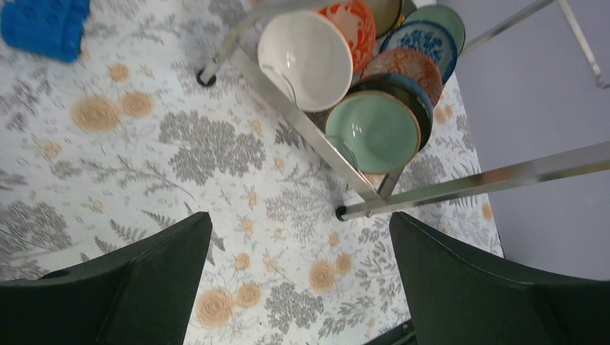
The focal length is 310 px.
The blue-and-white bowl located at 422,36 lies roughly 42.2 cm from the fingertips.
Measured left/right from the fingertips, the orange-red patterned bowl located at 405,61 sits 12.9 cm right.
